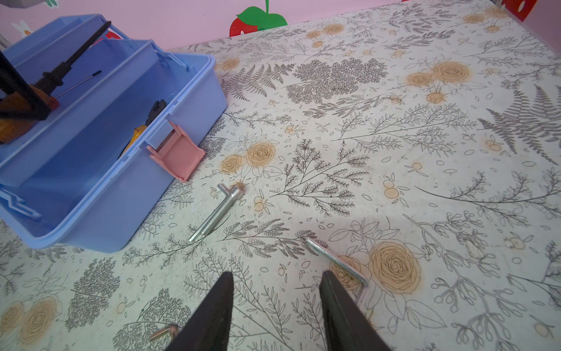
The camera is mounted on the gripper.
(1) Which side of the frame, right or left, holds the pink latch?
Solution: Left
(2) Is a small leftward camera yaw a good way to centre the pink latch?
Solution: Yes
